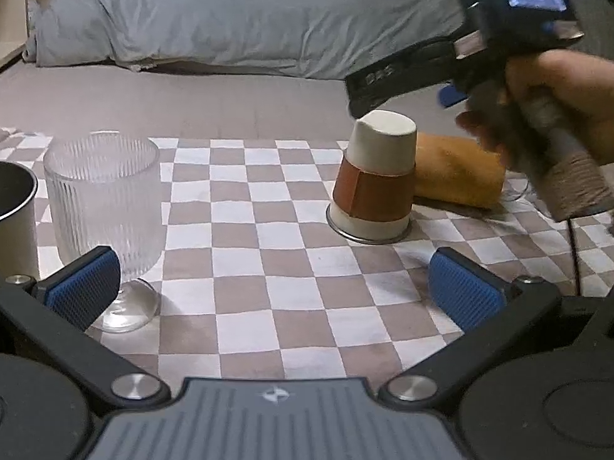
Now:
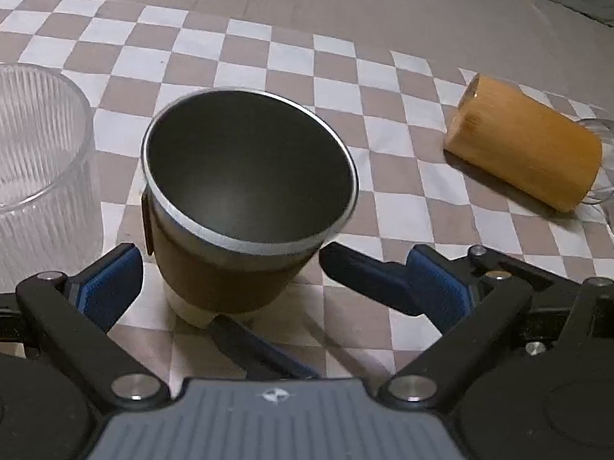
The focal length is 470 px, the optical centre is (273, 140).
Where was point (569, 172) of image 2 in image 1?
[482, 173]
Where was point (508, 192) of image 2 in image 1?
[444, 207]
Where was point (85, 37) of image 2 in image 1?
hidden
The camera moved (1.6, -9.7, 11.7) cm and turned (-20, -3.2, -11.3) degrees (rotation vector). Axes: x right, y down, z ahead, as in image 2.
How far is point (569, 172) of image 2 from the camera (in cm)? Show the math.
In image 1: (482, 173)
Lens distortion: too large to triangulate
Depth ≈ 30.0 cm
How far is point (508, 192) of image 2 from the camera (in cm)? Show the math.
In image 1: (444, 207)
Lens distortion: too large to triangulate
Depth ≈ 34.0 cm
